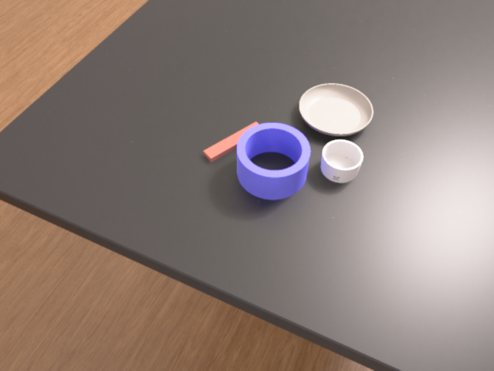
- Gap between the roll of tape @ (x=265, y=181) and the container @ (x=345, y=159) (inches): 0.8in
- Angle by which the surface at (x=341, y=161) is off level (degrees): 0°
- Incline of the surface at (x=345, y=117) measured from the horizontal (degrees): 0°
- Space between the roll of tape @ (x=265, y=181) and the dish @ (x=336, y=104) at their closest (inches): 1.9in
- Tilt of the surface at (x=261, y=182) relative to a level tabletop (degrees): 90°
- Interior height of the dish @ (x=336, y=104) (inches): 0.6in
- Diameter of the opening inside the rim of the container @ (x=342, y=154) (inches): 2.0in
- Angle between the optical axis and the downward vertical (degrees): 38°
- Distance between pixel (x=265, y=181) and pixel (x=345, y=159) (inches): 5.6in
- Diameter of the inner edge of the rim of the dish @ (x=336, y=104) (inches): 4.3in
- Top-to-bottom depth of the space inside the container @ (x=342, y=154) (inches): 1.1in
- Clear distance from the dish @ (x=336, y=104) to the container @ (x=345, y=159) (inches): 0.9in
